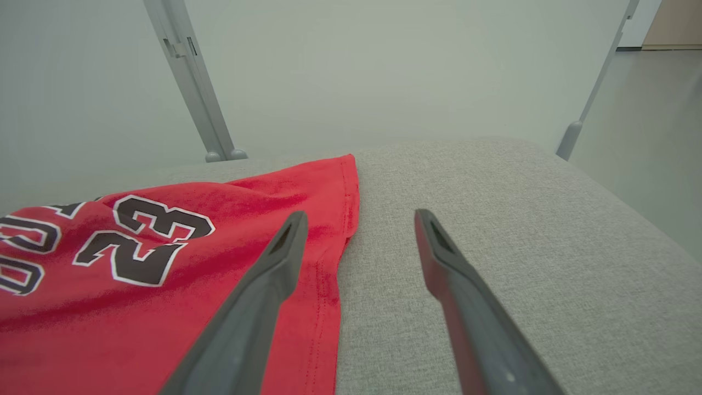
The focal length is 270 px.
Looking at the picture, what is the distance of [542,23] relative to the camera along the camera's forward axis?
1.897ft

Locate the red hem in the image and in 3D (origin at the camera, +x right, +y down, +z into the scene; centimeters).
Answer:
(352, 213), at (0.2, 1.7, 26.9)

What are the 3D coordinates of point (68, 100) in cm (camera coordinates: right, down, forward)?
(-64.8, -22.0, 58.8)

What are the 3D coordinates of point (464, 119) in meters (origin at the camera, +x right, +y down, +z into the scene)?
(0.295, -0.198, 0.703)

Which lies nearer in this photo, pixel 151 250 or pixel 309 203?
pixel 151 250

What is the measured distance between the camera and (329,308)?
0.654 ft

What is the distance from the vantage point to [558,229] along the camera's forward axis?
255 mm

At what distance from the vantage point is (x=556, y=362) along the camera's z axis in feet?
0.545

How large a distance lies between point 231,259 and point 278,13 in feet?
1.699

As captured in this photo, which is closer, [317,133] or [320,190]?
[320,190]

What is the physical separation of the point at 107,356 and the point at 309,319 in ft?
0.433

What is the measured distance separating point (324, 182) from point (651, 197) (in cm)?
176.3

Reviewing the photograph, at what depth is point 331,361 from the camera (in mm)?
172

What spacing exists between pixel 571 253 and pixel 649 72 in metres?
4.037

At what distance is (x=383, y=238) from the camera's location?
253 millimetres

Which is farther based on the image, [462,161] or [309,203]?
[462,161]

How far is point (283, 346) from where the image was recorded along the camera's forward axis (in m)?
0.177

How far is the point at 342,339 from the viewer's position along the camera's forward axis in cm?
18.4
